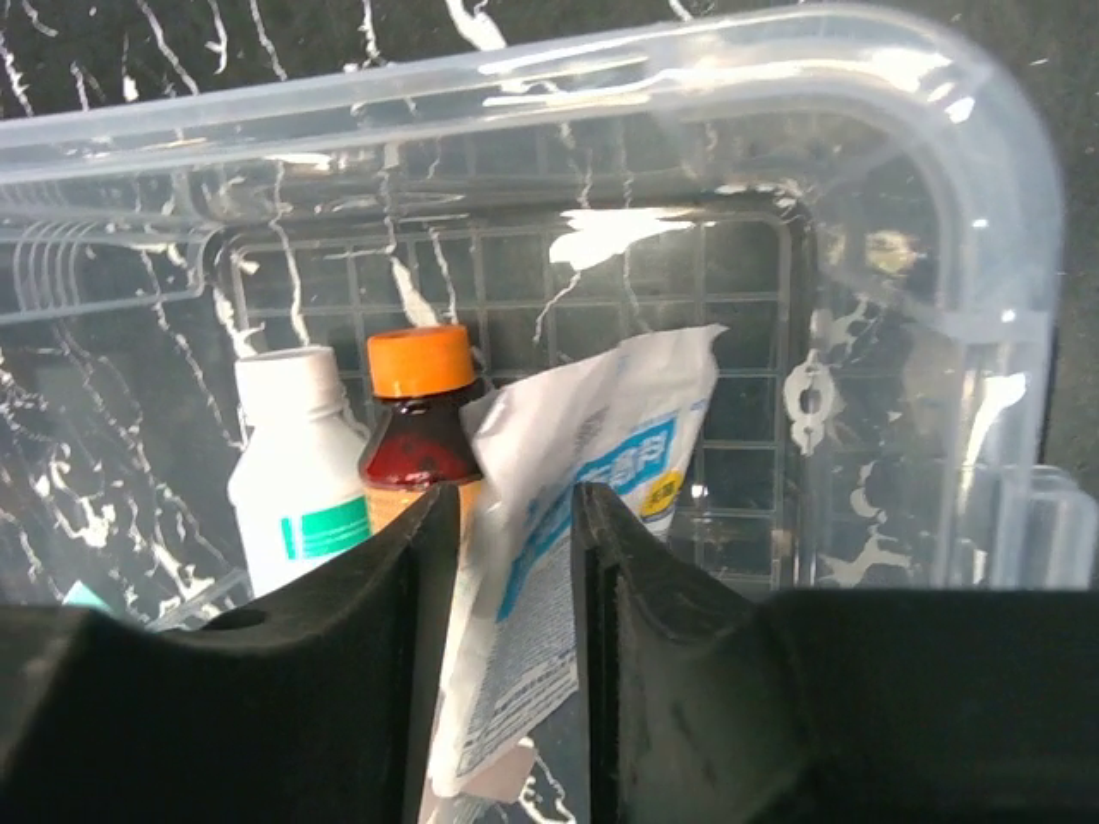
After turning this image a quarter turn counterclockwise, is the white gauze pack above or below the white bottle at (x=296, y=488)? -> above
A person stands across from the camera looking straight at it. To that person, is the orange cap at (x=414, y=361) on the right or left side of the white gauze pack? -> right
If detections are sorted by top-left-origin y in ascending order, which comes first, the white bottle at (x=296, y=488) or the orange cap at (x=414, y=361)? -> the orange cap
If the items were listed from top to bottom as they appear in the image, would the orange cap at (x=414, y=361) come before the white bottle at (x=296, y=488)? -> yes
